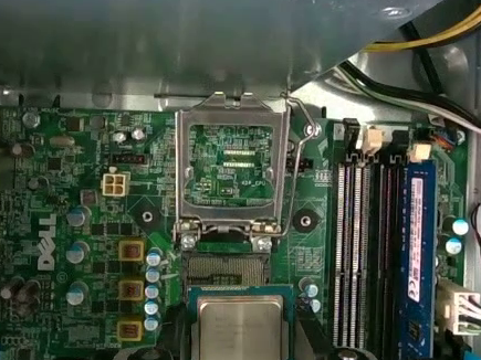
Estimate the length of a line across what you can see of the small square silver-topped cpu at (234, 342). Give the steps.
Real size ≈ 2.9 cm
Opposite edges: (197, 342), (282, 342)
Apparent size = 282 - 197 = 85 px
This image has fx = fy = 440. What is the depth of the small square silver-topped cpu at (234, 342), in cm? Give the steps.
Depth = focal length · real size / apparent size = 440 · 2.9 / 85 = 15.0 cm
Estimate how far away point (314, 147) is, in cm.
21.0
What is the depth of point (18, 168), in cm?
20.3
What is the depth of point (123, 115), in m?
0.205
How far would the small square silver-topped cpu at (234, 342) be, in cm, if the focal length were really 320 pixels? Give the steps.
Depth = focal length · real size / apparent size = 320 · 2.9 / 85 = 10.9 cm
